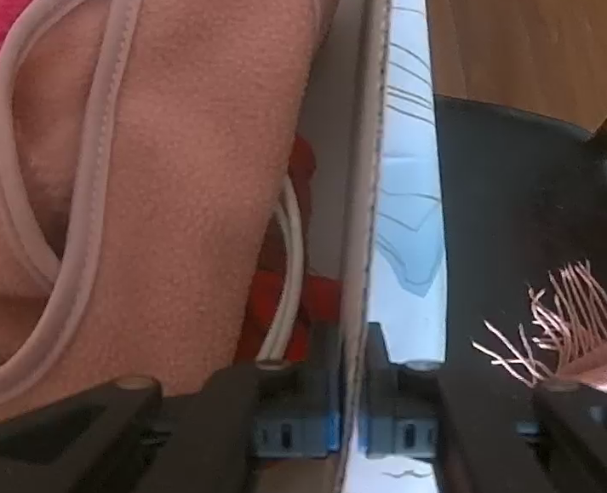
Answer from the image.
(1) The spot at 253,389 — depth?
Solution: The camera is 9.4 centimetres from the spot at 253,389.
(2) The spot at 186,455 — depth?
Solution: The camera is 7.4 centimetres from the spot at 186,455.
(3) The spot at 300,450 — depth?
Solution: The camera is 9.7 centimetres from the spot at 300,450.
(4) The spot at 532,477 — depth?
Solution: The camera is 6.6 centimetres from the spot at 532,477.
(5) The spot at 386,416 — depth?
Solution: The camera is 10.2 centimetres from the spot at 386,416.
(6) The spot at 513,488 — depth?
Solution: The camera is 6.4 centimetres from the spot at 513,488.
